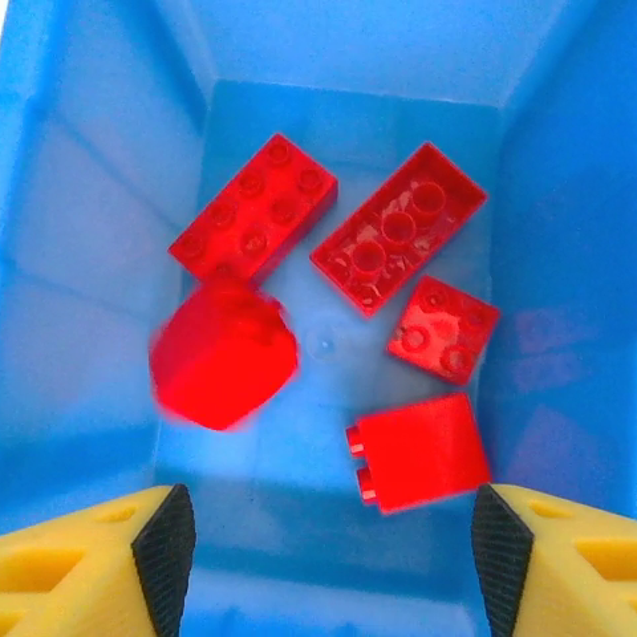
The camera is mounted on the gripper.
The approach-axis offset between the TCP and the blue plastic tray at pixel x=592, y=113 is 78 millimeters.
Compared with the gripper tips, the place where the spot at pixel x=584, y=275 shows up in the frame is higher.
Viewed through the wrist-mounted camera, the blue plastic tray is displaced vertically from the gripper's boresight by 61 millimeters up.
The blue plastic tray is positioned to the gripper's right.
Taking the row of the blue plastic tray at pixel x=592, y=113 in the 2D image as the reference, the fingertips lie below it.
